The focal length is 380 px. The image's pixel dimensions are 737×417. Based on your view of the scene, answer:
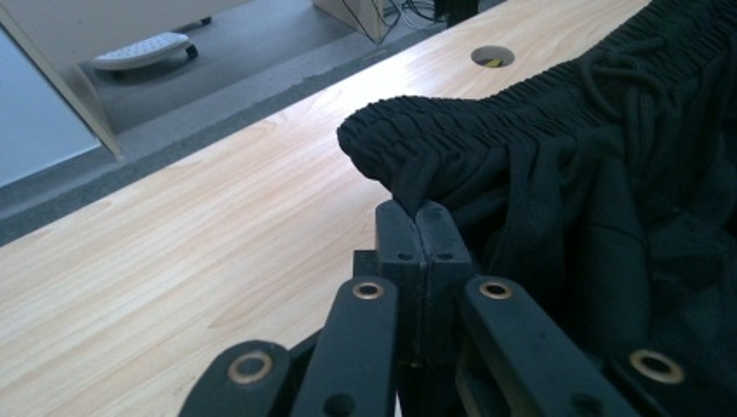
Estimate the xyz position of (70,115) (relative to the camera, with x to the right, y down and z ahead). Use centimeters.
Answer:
(-89.8, -28.1, 112.6)

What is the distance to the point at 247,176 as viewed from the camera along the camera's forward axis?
0.34 m

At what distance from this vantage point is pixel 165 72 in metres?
1.58

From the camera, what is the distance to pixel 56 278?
28.7 centimetres

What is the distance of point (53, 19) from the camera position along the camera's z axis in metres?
0.99

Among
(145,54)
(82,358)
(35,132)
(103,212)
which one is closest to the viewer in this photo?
(82,358)

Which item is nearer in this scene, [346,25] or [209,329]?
[209,329]

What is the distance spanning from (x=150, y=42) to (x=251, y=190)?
5.141 feet

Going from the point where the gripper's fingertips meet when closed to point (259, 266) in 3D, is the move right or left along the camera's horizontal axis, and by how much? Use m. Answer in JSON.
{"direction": "left", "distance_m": 0.091}

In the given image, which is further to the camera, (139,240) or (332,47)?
(332,47)

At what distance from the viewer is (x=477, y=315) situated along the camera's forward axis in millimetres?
66

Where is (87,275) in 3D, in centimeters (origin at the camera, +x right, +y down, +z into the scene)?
(-21.6, 5.1, 28.7)

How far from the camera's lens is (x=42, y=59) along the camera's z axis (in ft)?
3.30

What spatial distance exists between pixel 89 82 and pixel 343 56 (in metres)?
0.99

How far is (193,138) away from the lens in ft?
4.26

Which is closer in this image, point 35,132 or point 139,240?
point 139,240

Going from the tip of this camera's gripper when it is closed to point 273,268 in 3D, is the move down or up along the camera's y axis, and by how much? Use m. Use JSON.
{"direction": "down", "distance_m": 0.037}

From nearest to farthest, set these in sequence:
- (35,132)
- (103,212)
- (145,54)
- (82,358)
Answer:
(82,358) < (103,212) < (35,132) < (145,54)

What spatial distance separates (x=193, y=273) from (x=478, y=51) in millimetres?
389

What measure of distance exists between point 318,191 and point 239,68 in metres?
1.44

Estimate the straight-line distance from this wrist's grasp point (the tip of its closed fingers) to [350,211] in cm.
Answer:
19.6

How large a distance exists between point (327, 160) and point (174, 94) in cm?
139.7

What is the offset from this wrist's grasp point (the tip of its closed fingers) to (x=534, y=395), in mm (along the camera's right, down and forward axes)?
(12, 17, -64)

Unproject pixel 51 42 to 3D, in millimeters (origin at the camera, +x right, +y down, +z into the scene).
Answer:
(-865, -453, 1020)

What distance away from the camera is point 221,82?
4.928ft

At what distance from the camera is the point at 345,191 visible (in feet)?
1.05

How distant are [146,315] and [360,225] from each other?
16.5 centimetres
